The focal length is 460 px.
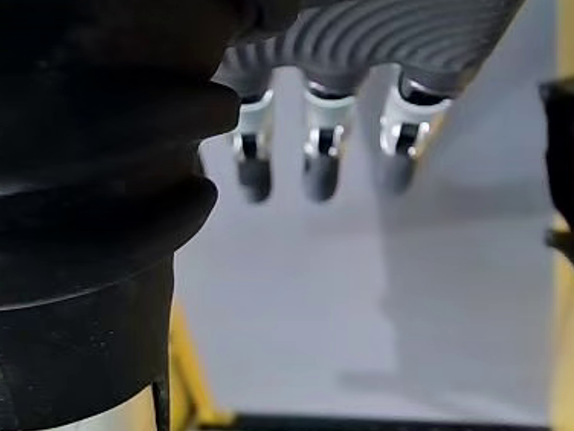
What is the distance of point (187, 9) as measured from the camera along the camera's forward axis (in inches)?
2.36

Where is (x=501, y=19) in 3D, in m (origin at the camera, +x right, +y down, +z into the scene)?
(0.045, -0.041, 0.103)

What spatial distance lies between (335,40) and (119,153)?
0.07m

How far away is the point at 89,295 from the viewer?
0.224ft

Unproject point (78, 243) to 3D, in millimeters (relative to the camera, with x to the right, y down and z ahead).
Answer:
(-29, 4, 61)

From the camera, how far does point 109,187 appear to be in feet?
0.21

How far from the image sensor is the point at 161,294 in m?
0.08

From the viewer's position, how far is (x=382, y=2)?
0.310 ft

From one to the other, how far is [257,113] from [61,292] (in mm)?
110

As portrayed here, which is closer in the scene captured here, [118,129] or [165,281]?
[118,129]

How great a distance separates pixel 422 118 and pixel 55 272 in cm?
13.4

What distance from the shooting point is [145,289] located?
7.7 cm

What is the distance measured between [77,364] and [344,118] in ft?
0.44

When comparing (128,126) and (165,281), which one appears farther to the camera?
(165,281)

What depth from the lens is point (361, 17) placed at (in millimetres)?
98

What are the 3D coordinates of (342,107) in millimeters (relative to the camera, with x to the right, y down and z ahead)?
(20, -38, 171)

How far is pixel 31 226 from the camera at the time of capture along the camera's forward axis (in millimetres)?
60

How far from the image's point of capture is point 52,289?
6.0 centimetres

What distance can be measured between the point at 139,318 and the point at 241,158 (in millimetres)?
114
